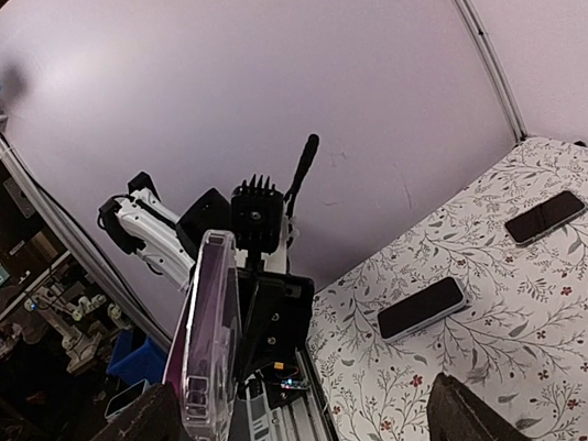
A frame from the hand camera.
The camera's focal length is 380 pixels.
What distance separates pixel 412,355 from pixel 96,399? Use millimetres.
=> 3340 mm
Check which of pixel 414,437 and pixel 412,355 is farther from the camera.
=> pixel 412,355
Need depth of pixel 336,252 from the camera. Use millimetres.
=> 858 mm
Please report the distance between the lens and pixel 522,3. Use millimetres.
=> 563 mm
